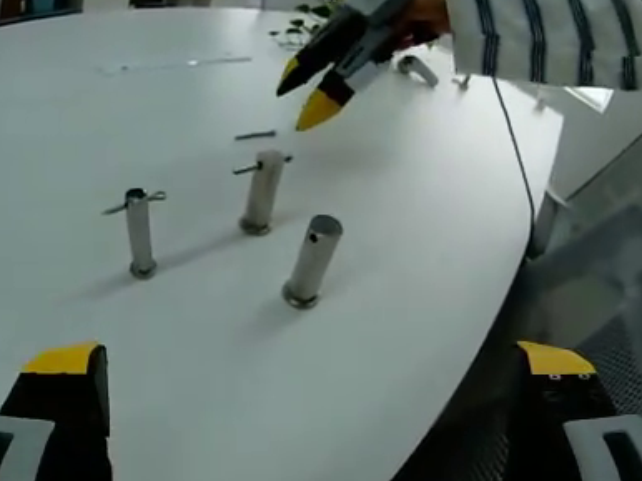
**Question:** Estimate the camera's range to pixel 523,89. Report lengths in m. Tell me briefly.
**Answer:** It's about 1.96 m away.

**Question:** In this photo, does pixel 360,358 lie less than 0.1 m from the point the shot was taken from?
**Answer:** No

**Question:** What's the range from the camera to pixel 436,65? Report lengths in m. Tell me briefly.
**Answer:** Around 1.17 m.

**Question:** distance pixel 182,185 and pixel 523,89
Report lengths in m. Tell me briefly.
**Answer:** 2.43 m or so.

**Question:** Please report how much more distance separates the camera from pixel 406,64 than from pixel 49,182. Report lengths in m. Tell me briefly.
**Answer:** Around 0.61 m deeper.

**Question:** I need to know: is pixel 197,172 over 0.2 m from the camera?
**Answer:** Yes

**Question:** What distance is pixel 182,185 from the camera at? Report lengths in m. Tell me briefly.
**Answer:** The camera is 0.29 m from pixel 182,185.

